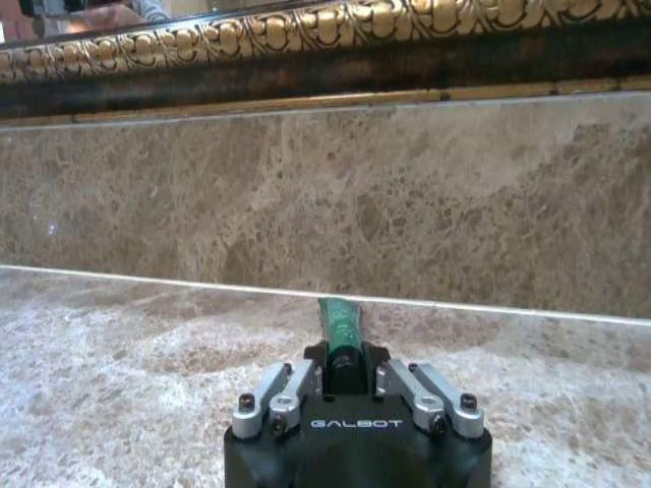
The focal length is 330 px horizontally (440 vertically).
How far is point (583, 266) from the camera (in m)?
0.245
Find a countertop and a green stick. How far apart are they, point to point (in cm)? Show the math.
Countertop: at (122, 365), depth ≈ 24.5 cm
Green stick: at (340, 323), depth ≈ 23.0 cm
Difference across the image ≈ 16.3 cm
Depth difference = 24.5 - 23.0 = 1.5 cm
Total distance = √(difference across the image² + depth difference²) = √(16.3² + 1.5²) = 16.4 cm
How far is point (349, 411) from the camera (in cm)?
13.4
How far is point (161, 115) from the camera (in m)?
0.300
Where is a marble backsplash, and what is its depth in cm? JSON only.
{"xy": [326, 202], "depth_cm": 28.1}
